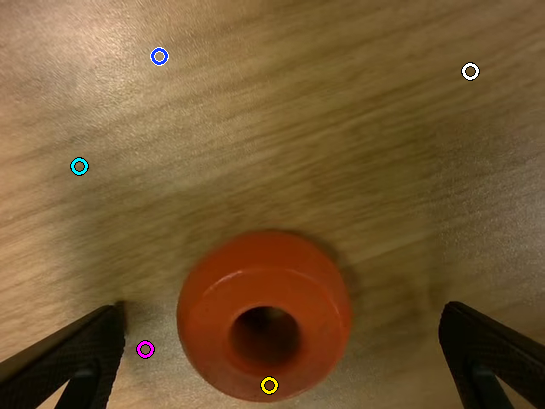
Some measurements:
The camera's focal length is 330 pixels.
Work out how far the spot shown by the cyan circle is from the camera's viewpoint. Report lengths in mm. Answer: about 84mm
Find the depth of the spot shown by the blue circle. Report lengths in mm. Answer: about 78mm
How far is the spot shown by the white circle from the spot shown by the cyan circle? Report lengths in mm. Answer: about 101mm
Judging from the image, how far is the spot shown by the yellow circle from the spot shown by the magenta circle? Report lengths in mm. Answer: about 42mm
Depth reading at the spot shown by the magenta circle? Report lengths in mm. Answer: about 99mm
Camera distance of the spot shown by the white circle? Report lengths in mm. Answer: about 82mm
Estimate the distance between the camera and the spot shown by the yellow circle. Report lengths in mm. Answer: about 80mm
